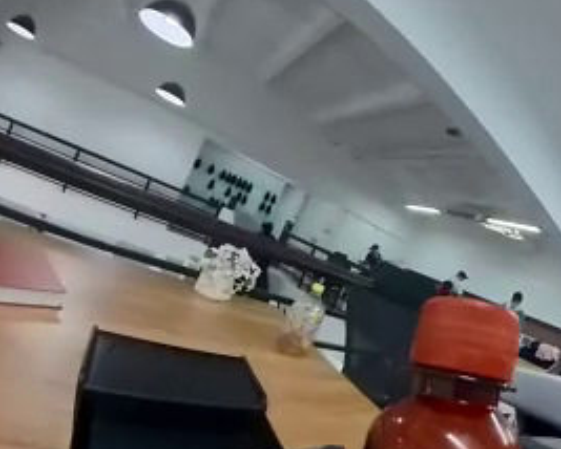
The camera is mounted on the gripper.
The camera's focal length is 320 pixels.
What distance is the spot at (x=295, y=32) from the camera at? It's 4.57 m away.
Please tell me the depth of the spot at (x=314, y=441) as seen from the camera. Looks like 0.47 m.
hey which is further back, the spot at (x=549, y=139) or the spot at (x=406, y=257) The spot at (x=406, y=257), I'd say.
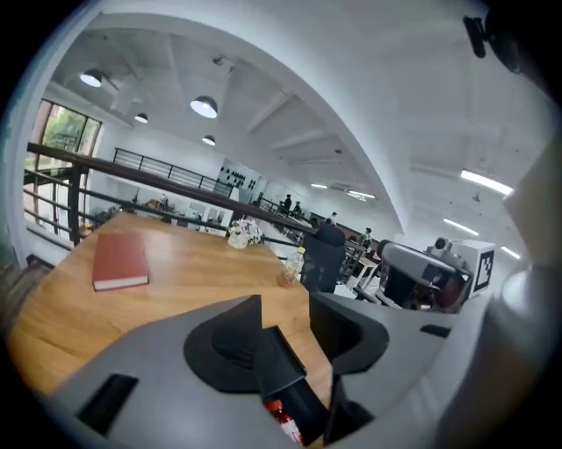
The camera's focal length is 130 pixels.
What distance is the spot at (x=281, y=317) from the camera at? It's 0.42 m away.
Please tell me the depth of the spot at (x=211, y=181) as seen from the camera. Looks like 5.64 m.
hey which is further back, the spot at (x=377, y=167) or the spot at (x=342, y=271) The spot at (x=342, y=271), I'd say.
